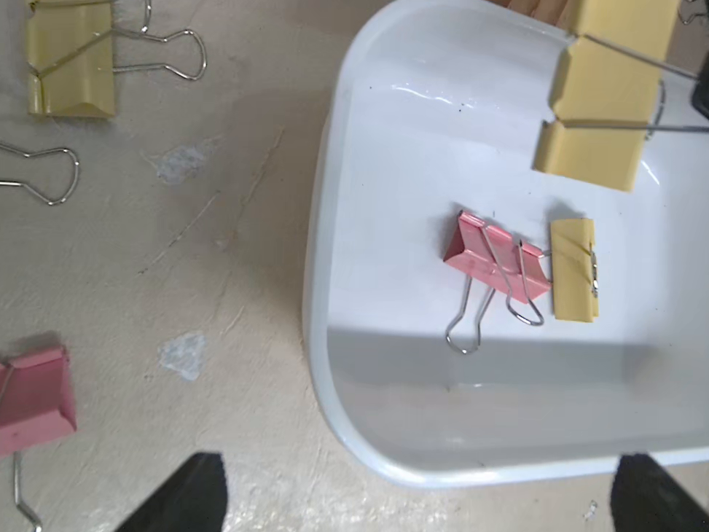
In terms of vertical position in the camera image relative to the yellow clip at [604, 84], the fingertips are further down.
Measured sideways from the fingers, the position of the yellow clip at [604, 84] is 4.9cm right.
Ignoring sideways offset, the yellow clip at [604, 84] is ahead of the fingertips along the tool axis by 7.2cm.
